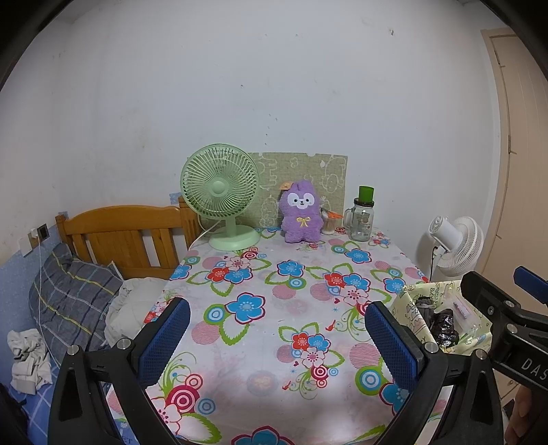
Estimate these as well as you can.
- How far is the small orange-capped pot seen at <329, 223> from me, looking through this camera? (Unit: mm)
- About 735 millimeters.
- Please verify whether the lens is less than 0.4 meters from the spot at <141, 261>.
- No.
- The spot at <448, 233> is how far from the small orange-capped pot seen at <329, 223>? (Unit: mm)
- I'd say 533 millimeters.
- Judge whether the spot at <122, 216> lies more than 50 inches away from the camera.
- No.
